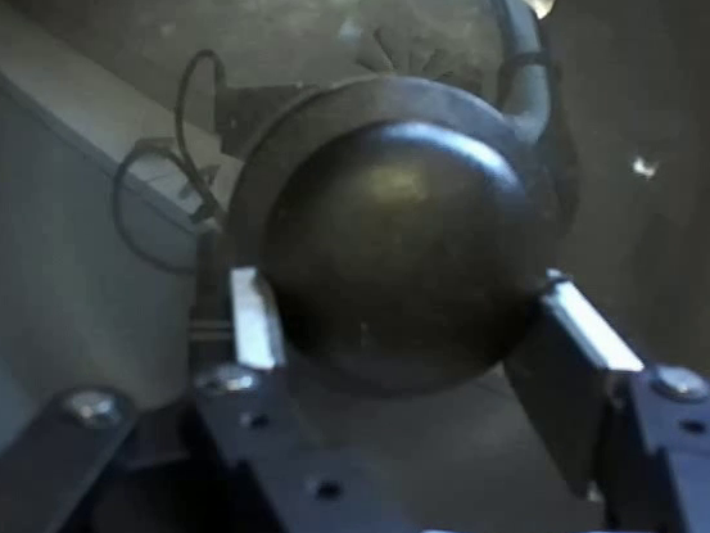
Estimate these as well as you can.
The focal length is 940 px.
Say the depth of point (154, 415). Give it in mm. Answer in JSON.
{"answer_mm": 123}
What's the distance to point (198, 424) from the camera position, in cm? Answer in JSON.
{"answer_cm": 11.9}
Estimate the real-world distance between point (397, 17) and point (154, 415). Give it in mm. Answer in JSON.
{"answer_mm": 114}
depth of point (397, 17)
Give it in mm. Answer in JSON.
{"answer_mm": 203}
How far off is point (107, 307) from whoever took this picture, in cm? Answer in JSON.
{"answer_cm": 21.2}
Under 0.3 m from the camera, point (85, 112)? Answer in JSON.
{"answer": true}
